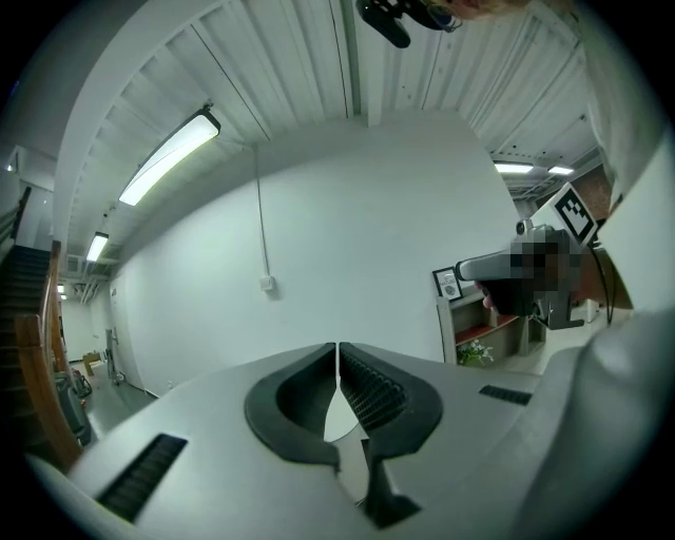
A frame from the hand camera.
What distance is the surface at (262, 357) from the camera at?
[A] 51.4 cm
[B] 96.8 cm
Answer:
[B]
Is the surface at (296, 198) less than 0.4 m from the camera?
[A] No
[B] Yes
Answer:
[A]
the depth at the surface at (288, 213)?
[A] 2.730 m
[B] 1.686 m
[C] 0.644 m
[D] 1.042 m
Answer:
[D]
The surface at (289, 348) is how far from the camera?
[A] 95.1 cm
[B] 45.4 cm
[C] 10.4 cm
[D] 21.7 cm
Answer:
[A]
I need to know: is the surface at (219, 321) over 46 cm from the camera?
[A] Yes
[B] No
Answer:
[A]
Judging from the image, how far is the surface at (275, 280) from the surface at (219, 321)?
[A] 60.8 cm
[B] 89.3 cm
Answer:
[A]
